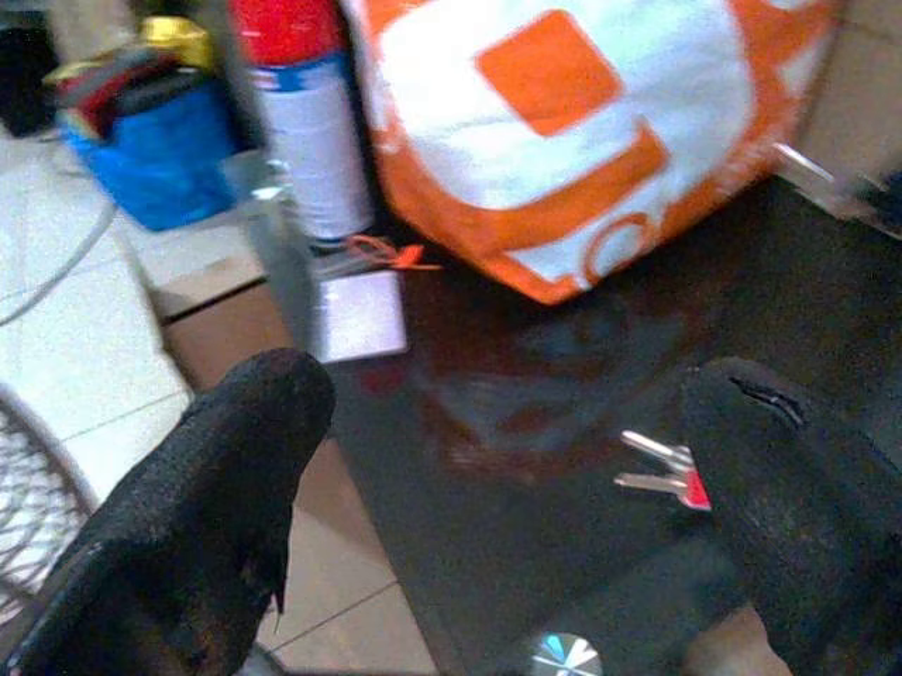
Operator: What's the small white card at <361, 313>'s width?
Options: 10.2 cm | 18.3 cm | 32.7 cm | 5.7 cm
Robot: 5.7 cm
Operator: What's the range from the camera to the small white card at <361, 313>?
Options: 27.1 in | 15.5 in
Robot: 15.5 in
